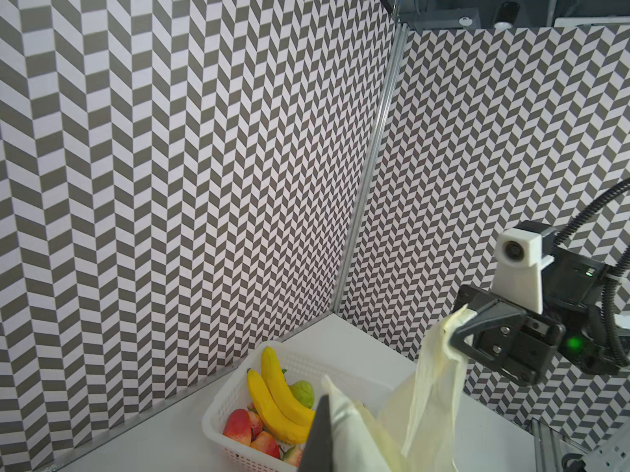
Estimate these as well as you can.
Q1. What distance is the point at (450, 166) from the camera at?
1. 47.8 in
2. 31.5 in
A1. 2

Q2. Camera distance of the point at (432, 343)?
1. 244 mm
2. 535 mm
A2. 1

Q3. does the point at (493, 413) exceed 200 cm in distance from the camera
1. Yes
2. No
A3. 2

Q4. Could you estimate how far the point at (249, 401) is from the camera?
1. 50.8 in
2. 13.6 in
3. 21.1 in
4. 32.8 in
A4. 3

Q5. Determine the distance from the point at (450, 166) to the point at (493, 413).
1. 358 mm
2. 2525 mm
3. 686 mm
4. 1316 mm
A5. 3

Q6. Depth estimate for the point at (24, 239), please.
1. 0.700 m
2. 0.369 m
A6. 2

